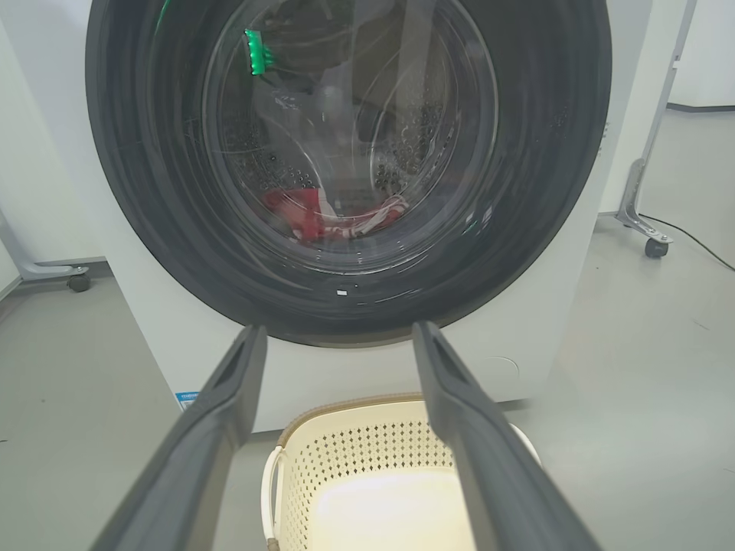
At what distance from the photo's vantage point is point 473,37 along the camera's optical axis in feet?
1.106

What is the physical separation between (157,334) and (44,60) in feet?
1.007

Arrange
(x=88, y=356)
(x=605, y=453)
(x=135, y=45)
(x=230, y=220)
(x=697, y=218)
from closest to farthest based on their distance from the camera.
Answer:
(x=135, y=45), (x=230, y=220), (x=605, y=453), (x=88, y=356), (x=697, y=218)

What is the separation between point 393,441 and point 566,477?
0.247m

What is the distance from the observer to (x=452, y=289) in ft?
1.391

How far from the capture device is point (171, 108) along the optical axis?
0.319 m

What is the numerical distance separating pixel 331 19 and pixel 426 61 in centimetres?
10.2

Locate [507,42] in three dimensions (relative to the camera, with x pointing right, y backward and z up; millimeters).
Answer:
(122, -332, 204)

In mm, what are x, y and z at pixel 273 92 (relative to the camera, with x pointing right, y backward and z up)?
(-98, -380, 190)

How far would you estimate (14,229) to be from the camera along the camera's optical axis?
2.854 feet

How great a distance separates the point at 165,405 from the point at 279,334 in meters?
0.381

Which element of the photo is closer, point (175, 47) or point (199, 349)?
point (175, 47)

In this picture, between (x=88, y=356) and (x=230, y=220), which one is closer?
(x=230, y=220)

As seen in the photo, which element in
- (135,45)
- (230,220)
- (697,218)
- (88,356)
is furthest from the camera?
(697,218)

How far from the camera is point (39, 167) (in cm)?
79.3

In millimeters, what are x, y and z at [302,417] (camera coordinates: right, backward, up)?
(-79, -452, -174)

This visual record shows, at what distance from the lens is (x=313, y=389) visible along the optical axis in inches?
20.88

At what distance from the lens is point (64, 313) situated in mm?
899

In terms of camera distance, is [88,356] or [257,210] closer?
[257,210]

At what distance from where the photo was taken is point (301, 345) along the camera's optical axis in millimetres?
482

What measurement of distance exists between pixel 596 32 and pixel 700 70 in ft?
10.817

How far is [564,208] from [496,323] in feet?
0.593

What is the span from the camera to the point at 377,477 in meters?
0.515
